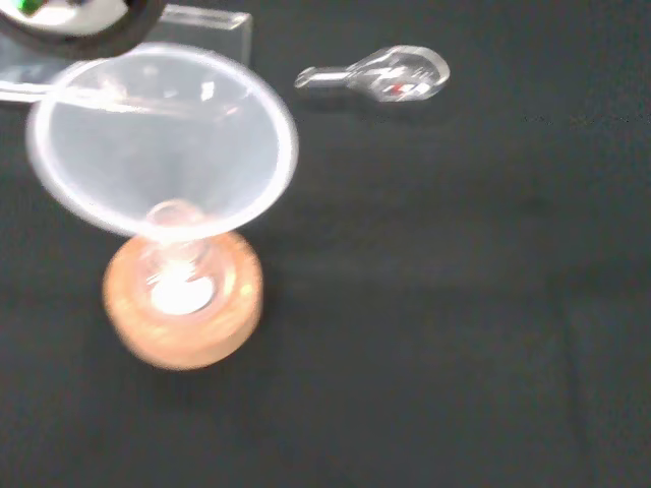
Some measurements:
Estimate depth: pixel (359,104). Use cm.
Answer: about 44.2 centimetres
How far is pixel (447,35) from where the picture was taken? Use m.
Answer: about 0.486 metres
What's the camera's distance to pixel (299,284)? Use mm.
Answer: about 367 millimetres
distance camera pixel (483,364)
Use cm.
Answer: about 35.6 centimetres
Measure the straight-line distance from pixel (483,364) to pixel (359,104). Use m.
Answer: about 0.201 metres
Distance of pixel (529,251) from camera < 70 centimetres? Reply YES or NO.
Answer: YES
